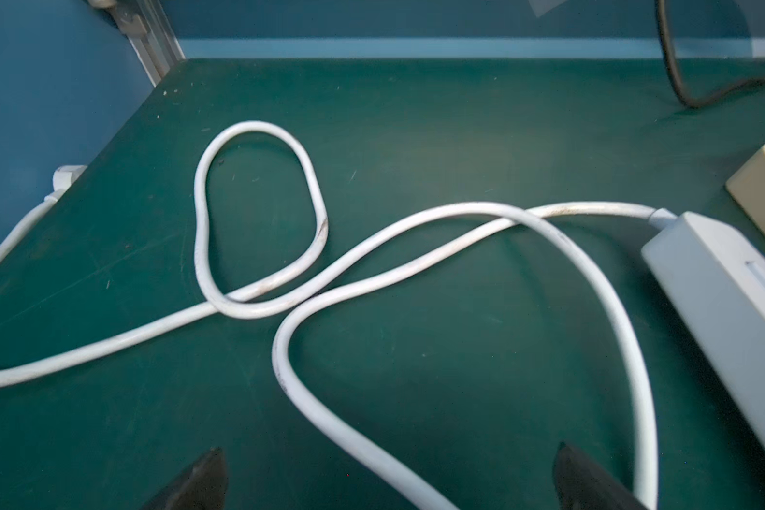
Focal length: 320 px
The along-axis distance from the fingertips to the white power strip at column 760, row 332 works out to 3.5 centimetres.
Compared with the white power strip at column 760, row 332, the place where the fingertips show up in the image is lower.
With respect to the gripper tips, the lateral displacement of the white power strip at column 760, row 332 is 13.8 centimetres right.
